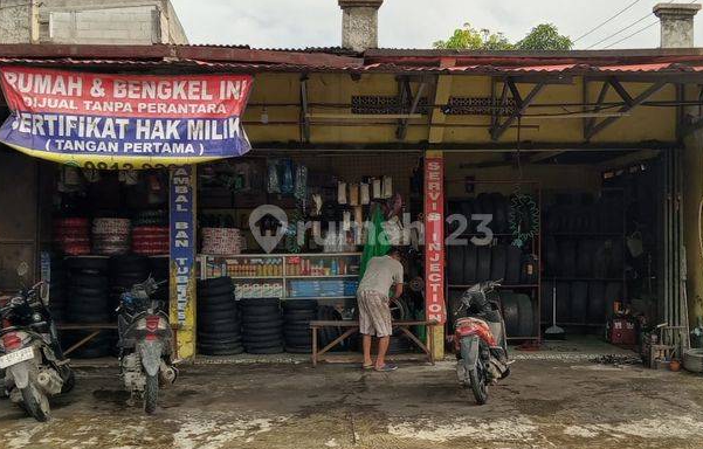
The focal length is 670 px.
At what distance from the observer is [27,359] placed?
636 centimetres

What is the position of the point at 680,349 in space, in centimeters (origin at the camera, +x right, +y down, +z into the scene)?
(444, 168, 897)

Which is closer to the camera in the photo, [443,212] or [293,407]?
[293,407]

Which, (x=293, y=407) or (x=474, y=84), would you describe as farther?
(x=474, y=84)

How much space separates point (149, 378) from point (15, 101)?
3034mm

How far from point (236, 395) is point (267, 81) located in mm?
4176

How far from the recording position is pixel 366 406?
22.9 ft

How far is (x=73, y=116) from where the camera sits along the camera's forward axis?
6817mm

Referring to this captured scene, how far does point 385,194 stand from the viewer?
9821mm

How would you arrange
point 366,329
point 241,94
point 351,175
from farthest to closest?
point 351,175, point 366,329, point 241,94

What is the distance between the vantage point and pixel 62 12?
23.4 meters

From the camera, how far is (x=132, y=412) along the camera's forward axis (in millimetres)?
6799

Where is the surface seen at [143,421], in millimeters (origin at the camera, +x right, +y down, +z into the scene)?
(-1985, 1881, 6469)

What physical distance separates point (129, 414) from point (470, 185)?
681 cm

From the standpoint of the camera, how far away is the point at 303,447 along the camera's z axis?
5.65m

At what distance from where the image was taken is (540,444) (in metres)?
5.65

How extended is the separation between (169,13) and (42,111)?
61.4 feet

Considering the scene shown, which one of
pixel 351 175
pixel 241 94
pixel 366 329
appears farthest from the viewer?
pixel 351 175

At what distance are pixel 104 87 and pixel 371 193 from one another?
13.6ft

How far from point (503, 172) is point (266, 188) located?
14.4ft

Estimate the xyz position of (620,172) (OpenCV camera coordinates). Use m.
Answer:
(4.37, -0.84, 10.81)

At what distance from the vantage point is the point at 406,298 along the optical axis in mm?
10020

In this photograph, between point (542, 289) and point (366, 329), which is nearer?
point (366, 329)
